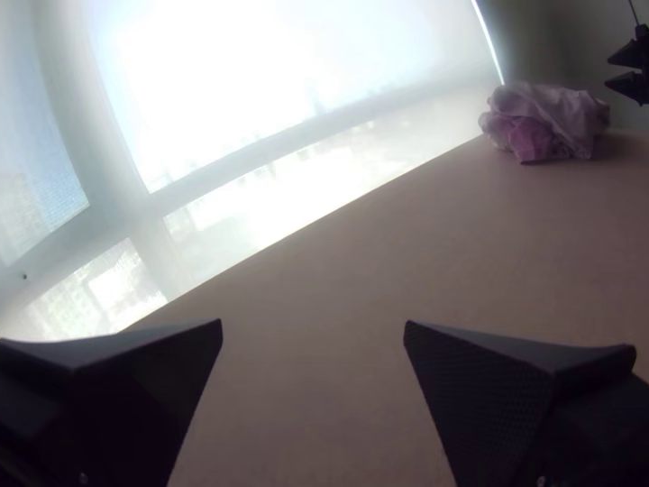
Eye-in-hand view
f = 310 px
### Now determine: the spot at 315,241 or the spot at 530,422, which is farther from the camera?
the spot at 315,241

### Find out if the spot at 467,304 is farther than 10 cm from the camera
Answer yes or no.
yes

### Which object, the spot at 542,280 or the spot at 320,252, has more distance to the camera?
the spot at 320,252

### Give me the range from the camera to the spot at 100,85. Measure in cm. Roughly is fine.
about 48 cm

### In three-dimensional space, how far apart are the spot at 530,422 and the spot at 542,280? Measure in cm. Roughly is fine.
about 23 cm

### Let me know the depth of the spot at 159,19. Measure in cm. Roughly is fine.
about 50 cm

